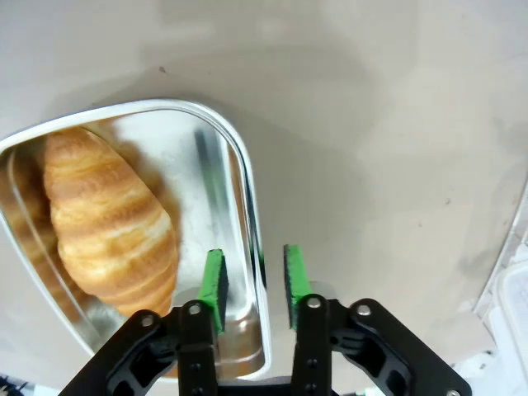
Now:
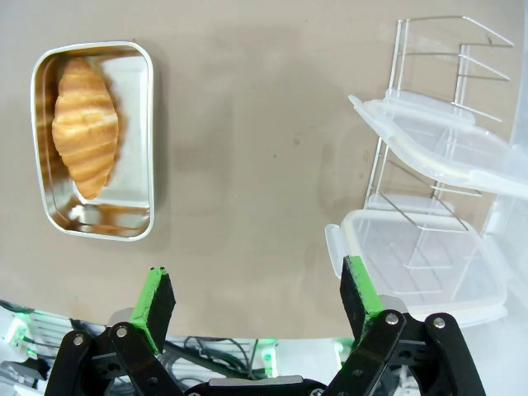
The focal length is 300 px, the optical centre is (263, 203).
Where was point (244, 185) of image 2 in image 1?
[377, 267]
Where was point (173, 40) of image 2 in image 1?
[247, 59]
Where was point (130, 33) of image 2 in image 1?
[153, 56]
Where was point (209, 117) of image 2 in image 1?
[329, 190]
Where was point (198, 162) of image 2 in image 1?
[313, 254]
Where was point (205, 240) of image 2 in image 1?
hidden
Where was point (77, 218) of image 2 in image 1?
hidden
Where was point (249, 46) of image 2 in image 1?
[389, 63]
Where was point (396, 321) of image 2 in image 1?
on the gripper
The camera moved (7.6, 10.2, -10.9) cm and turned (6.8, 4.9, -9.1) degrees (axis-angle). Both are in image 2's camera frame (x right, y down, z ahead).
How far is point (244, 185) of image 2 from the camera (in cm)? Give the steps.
Match in image 1: (377, 267)
Lens distortion: too large to triangulate
Estimated depth ≈ 31.4 cm
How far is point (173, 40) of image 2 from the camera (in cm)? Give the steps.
Match in image 1: (247, 59)
Lens distortion: too large to triangulate
Estimated depth ≈ 24.8 cm
